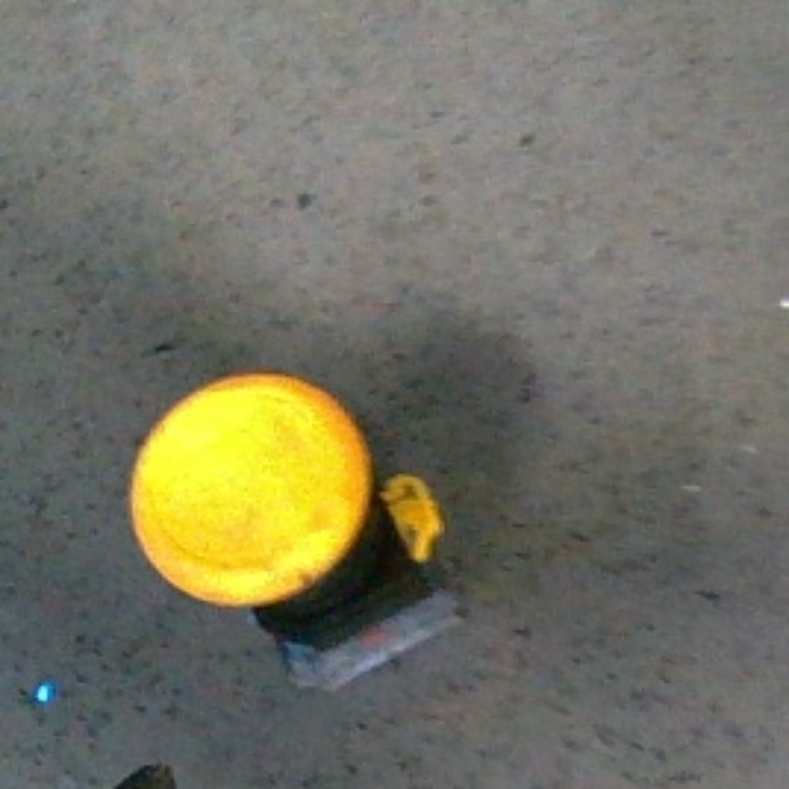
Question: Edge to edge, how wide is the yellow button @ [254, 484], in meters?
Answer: 0.038 meters

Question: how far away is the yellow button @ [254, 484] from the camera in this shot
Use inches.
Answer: 7.2 inches

